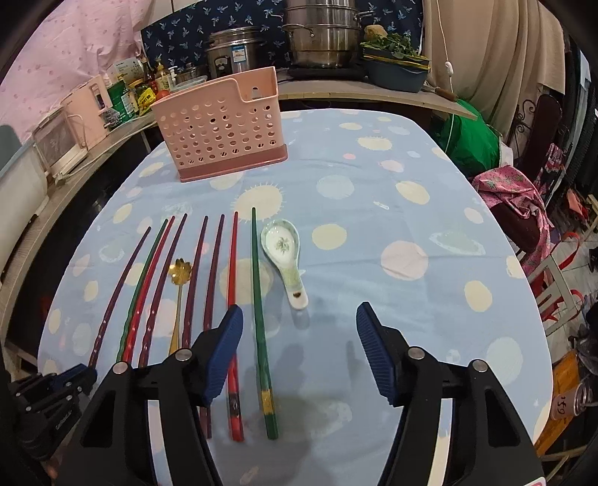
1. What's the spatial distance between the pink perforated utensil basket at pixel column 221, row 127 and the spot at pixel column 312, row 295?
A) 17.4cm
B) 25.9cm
B)
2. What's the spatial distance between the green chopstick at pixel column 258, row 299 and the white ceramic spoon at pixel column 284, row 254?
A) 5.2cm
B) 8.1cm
A)
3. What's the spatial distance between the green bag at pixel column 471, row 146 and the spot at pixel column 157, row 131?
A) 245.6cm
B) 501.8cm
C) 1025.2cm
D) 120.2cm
D)
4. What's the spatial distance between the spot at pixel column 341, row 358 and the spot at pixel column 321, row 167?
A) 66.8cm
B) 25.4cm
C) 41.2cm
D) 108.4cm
B)
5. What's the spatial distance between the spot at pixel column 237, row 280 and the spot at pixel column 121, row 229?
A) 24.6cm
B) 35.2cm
A)
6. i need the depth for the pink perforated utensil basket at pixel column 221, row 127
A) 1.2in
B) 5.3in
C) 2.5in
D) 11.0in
D)
